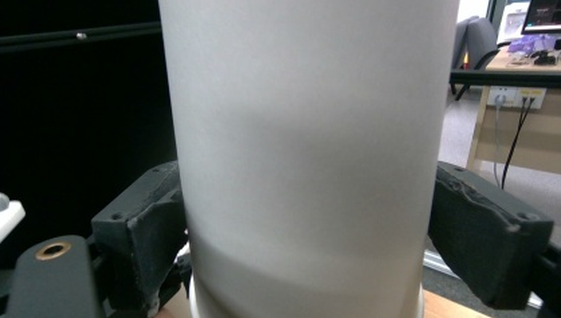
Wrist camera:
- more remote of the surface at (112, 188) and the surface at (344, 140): The surface at (112, 188).
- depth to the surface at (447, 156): 207.5 cm.
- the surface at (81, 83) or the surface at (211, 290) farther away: The surface at (81, 83).
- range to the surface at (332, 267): 6.1 cm.
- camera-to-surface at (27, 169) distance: 83.8 cm.
